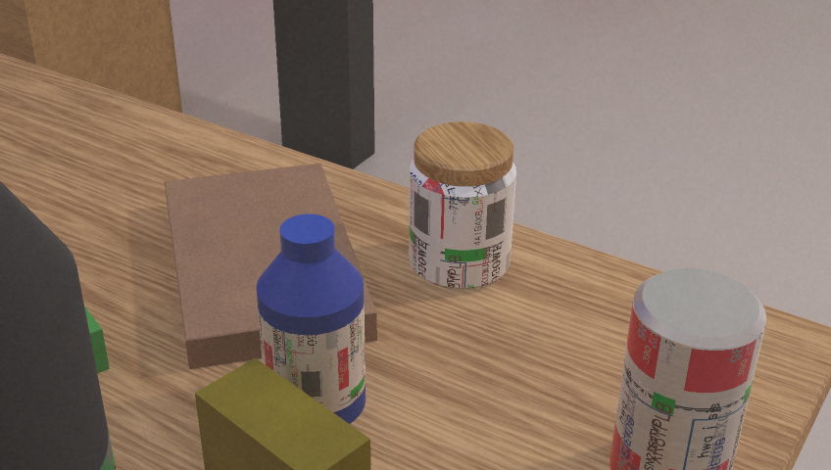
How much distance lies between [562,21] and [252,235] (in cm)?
215.1

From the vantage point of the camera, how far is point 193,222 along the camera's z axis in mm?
799

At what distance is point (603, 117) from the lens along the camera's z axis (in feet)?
7.777

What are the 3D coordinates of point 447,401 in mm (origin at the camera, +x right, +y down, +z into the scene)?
(19, 102, 678)

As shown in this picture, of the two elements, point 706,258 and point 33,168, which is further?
point 706,258

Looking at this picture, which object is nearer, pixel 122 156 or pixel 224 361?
pixel 224 361

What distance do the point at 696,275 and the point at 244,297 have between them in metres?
0.296

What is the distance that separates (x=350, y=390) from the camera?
2.122ft

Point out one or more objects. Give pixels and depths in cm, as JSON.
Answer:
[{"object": "jar", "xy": [462, 205], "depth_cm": 73.0}]

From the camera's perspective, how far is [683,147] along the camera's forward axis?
2.262 m

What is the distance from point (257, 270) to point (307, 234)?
15.4 cm

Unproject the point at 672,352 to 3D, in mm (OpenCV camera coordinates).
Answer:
(126, 58, 544)

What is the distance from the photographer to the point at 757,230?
2004 mm

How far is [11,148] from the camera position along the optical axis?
937mm

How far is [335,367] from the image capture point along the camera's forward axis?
2.066 ft

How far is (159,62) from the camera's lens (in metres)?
2.244

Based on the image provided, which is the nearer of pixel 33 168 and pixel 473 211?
pixel 473 211
